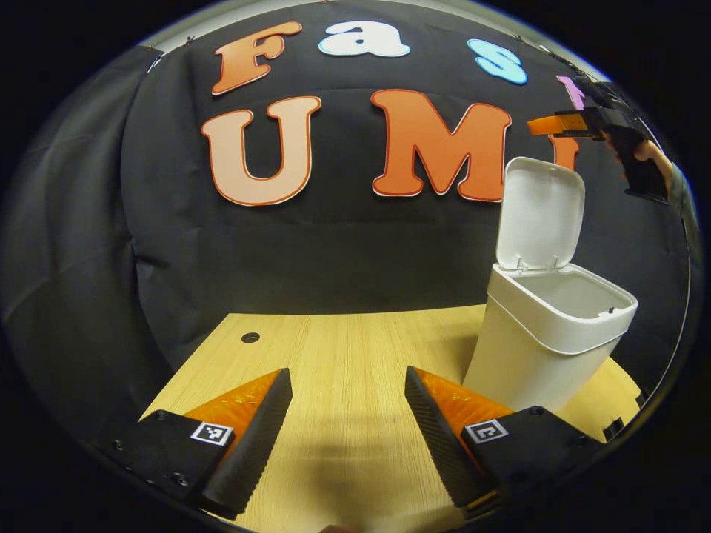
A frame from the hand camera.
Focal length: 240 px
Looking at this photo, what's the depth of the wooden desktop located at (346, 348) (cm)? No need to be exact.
about 58 cm

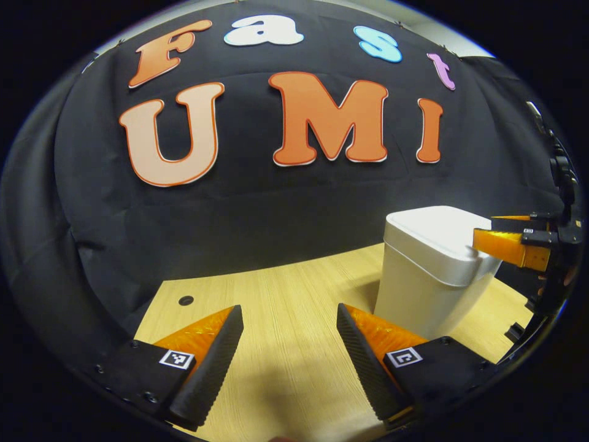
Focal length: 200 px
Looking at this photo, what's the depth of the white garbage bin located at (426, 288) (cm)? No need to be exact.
about 23 cm

